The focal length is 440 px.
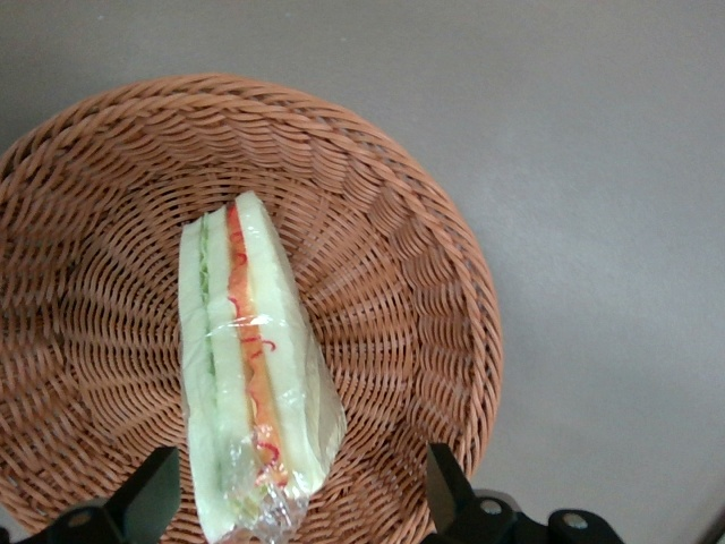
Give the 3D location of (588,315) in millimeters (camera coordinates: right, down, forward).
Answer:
(145, 25, 284)

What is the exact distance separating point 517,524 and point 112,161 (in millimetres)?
237

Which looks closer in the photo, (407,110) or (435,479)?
(435,479)

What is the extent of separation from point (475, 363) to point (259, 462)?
117 mm

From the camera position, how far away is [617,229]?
273mm

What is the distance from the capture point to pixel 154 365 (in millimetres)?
266

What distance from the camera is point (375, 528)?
0.838ft

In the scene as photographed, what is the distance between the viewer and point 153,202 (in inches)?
9.71

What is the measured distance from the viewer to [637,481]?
31.0 cm

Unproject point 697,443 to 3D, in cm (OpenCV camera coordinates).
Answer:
(23.1, 11.6, 30.5)

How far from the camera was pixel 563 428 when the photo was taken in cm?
30.0

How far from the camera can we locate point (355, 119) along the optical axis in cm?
20.2

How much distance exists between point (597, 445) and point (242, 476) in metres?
0.26

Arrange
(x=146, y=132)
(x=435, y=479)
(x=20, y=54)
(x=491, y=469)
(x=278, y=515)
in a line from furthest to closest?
1. (x=491, y=469)
2. (x=20, y=54)
3. (x=146, y=132)
4. (x=278, y=515)
5. (x=435, y=479)

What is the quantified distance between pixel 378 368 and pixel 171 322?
127mm

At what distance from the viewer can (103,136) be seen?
208mm

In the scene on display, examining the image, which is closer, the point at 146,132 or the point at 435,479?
the point at 435,479

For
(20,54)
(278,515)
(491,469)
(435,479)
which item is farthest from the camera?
(491,469)

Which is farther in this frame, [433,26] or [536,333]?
[536,333]

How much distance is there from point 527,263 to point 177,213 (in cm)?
21.2

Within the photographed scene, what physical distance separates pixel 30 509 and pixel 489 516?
0.27 metres

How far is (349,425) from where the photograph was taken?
0.899ft

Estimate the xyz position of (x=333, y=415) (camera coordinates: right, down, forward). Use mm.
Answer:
(-15, 66, 210)
